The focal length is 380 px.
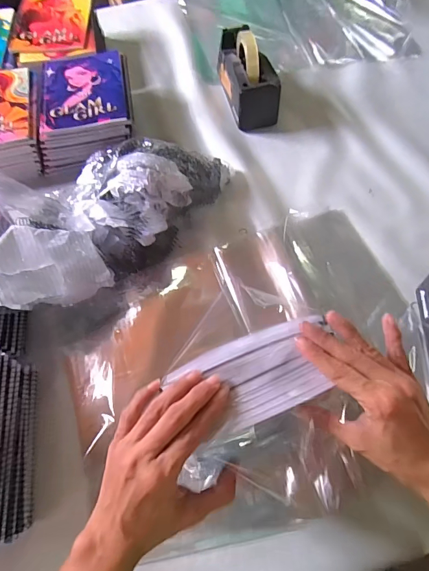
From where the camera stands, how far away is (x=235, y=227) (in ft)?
2.06

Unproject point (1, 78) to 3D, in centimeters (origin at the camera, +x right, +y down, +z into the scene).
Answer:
(-39.3, -38.3, 70.6)

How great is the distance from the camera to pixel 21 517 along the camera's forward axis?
16.98 inches

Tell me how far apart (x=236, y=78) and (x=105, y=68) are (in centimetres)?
24.3

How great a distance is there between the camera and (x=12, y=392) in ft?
1.56

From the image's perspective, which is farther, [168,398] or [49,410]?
[49,410]

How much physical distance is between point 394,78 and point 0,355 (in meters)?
0.86

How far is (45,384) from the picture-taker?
0.53 meters

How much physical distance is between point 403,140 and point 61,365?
0.69 metres

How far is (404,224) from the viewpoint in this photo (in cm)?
61.1

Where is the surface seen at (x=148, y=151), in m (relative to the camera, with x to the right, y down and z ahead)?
(-0.103, -0.208, 0.592)

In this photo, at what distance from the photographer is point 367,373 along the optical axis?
0.985 feet

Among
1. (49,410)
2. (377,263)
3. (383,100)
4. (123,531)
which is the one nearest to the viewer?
(123,531)

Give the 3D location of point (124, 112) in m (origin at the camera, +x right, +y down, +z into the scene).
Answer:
(-0.154, -0.295, 0.651)

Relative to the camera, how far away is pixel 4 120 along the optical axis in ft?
2.14

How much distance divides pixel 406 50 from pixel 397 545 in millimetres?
901

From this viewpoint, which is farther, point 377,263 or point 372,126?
point 372,126

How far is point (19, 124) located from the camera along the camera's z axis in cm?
65.0

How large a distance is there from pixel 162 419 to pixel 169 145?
1.474 feet

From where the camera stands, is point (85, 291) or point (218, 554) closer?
point (218, 554)

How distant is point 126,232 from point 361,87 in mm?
577

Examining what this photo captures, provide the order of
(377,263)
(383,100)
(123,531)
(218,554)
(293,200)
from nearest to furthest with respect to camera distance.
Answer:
1. (123,531)
2. (218,554)
3. (377,263)
4. (293,200)
5. (383,100)

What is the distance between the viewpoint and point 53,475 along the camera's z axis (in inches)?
18.69
